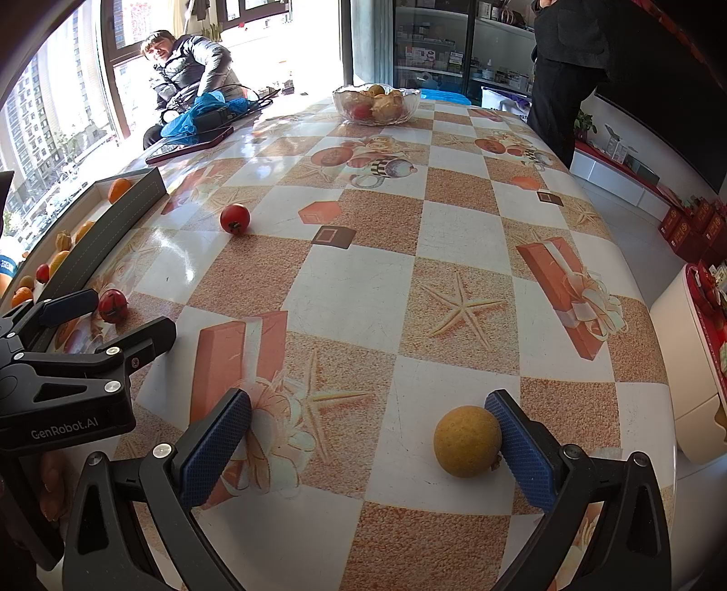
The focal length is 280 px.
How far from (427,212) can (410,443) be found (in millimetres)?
155

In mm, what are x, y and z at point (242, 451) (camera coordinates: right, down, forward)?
(-51, 59, 98)

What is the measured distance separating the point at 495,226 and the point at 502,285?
5.9 cm

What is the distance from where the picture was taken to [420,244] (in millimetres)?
169

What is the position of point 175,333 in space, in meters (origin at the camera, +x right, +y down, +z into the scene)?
(-0.104, 0.012, 0.127)

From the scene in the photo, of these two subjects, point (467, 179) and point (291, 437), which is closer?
point (291, 437)

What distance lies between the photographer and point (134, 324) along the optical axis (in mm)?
135

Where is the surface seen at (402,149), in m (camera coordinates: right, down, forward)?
(0.039, -0.171, 0.261)

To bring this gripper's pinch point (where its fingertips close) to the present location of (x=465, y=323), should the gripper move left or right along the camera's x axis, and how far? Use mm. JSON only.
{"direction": "right", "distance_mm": 49}

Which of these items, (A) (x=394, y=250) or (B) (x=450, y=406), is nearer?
(B) (x=450, y=406)

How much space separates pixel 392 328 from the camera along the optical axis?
134 mm

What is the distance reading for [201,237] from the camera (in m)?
0.18

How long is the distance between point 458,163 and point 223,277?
0.24 m

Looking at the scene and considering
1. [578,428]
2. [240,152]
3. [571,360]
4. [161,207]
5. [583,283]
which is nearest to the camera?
[578,428]

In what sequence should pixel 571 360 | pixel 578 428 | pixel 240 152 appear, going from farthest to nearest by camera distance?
pixel 240 152, pixel 571 360, pixel 578 428

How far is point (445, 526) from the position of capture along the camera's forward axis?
0.08 metres

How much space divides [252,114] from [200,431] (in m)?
0.56

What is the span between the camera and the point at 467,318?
0.450 feet

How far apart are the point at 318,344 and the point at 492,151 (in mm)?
306

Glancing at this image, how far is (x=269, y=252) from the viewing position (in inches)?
6.58

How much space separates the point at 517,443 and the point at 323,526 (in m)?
0.08

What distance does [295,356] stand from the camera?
126 millimetres

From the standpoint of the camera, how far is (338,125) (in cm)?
32.1

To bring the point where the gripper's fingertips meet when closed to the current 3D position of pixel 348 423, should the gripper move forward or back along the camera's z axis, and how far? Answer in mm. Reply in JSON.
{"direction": "back", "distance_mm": 21}

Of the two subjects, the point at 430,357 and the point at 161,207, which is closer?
the point at 430,357

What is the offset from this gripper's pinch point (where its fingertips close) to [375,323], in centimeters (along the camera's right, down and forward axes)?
(0.3, -3.1, 0.7)

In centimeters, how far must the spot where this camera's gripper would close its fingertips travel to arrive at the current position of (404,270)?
6.8
